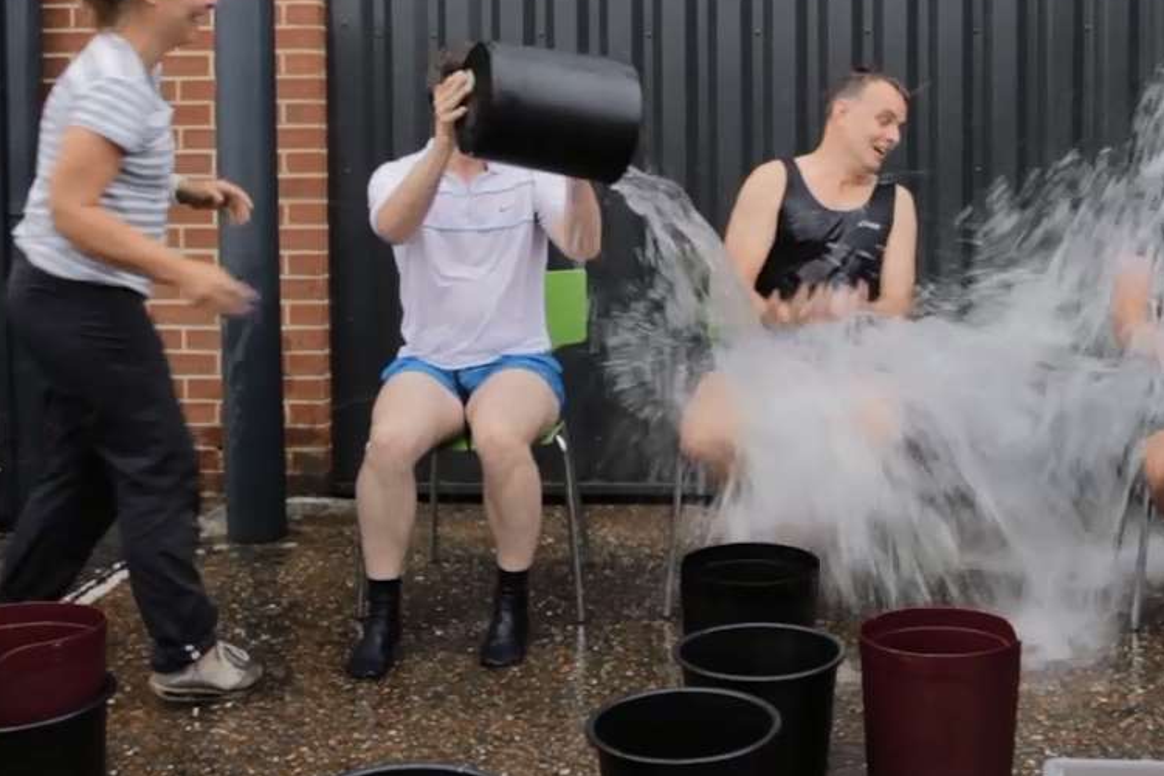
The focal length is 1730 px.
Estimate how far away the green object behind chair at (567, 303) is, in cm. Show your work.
Edges: (565, 268), (569, 346)
Physical size ≈ 21.2 cm
Size in the image = √((569 − 565)² + (346 − 268)²) = 78 px
Distance = focal length × physical size / size in the image = 1730 × 21.2 / 78 = 470.2 cm
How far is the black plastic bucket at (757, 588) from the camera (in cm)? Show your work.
Edges: (678, 590), (819, 581)
Physical size ≈ 30.0 cm
Size in the image = √((819 − 678)² + (590 − 581)²) = 141 px
Distance = focal length × physical size / size in the image = 1730 × 30.0 / 141 = 368.1 cm
